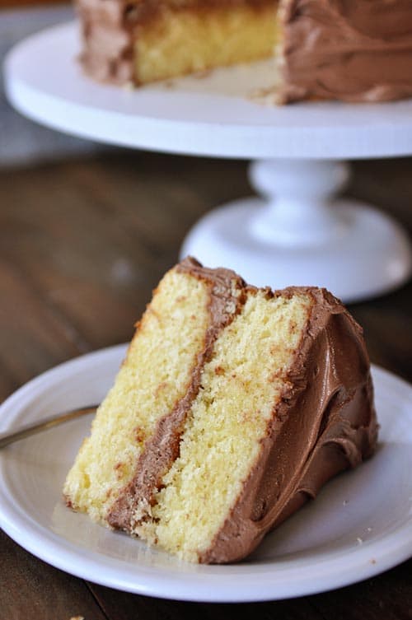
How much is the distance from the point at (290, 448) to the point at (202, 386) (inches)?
roughly 1.6 inches
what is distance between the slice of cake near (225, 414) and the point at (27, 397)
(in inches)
roughly 3.7 inches
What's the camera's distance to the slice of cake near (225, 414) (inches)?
roughly 18.3 inches
